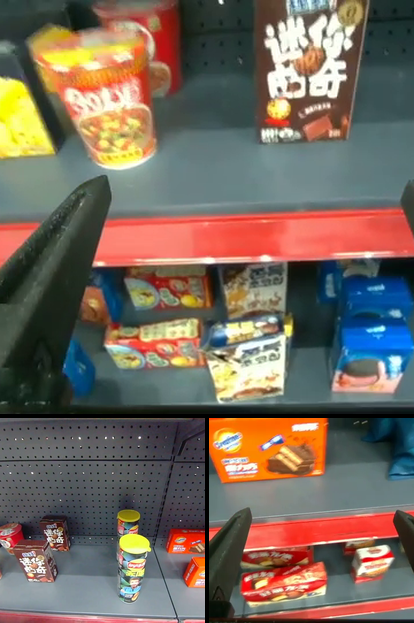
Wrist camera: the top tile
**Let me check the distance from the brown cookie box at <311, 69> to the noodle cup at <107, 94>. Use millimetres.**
Around 173 millimeters

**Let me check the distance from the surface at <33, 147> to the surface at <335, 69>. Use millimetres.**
Around 307 millimeters

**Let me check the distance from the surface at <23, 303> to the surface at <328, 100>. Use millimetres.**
Around 325 millimeters

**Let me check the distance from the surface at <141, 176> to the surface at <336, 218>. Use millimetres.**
Around 178 millimeters

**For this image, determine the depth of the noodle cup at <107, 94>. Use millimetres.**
Around 312 millimeters

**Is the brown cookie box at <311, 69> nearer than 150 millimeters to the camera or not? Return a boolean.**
False

